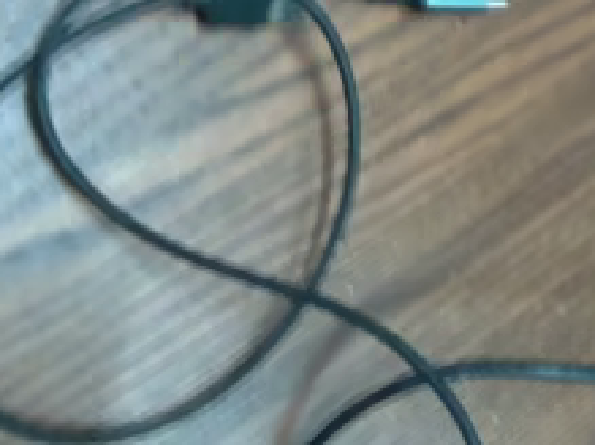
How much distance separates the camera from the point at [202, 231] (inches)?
about 9.4 in

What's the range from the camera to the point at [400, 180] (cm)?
about 26.4 cm

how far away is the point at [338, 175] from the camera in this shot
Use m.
about 0.256 m

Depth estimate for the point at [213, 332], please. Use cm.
about 24.2 cm

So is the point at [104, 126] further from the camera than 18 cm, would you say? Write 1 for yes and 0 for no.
1

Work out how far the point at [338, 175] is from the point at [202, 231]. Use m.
about 0.044 m

